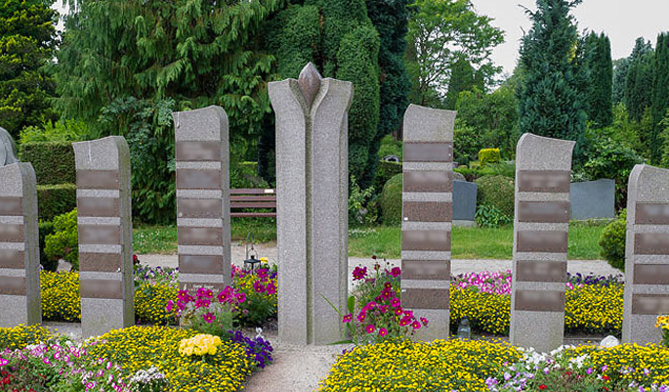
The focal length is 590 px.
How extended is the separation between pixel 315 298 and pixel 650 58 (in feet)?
112

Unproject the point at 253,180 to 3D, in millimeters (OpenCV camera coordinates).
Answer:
(-2225, -435, 16032)

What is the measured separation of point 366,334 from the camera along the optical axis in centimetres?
598

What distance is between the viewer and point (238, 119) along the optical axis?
49.0ft

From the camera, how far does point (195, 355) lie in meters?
5.33

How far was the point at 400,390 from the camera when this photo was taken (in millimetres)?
4509

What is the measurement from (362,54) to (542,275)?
9472mm

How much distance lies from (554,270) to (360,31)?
9766mm

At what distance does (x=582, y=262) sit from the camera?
1089 cm

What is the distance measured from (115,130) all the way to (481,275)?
11124 mm

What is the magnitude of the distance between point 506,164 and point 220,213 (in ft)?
56.3

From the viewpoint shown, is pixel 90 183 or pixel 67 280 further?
pixel 67 280

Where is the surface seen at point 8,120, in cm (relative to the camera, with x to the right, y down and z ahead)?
(-1531, -354, 2732)

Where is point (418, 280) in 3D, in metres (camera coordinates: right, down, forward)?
(0.92, 0.91, 6.42)

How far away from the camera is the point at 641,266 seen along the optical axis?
6.08 meters

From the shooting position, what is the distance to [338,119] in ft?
20.7

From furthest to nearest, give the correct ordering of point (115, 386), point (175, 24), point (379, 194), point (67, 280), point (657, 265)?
point (379, 194)
point (175, 24)
point (67, 280)
point (657, 265)
point (115, 386)

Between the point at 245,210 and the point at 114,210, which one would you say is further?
the point at 245,210

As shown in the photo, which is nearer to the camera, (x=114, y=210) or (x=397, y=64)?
(x=114, y=210)

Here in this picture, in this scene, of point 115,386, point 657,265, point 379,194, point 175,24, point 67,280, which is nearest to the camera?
point 115,386

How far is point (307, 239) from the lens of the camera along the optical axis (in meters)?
6.43

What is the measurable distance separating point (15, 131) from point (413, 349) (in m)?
28.1

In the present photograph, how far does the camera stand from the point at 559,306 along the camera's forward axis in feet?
20.3
